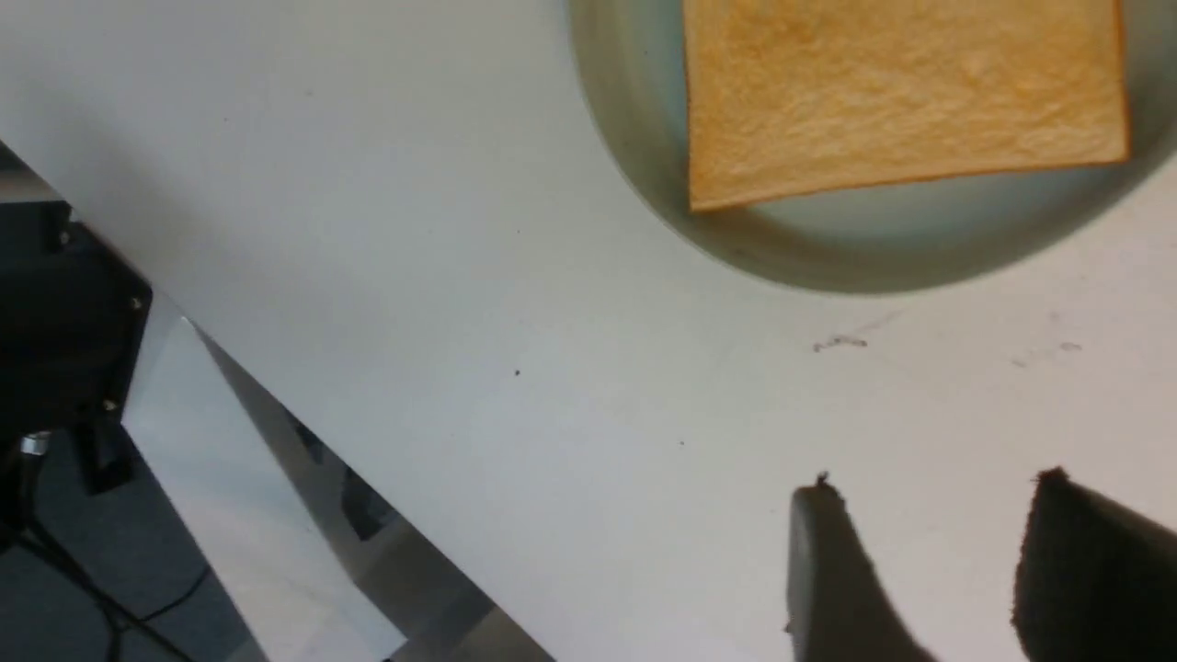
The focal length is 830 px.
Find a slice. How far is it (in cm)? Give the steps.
Location: (860, 93)
Edge pixels: (688, 105), (1124, 91)
Size in the image = √((1124 − 688)² + (105 − 91)²) = 436 px
Actual size ≈ 11.2 cm
Distance from the camera = focal length × actual size / size in the image = 830 × 11.2 / 436 = 21.3 cm
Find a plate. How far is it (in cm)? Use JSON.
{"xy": [901, 237], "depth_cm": 24.8}
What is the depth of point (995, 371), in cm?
24.7
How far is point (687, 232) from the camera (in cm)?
26.3
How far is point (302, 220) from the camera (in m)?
0.391
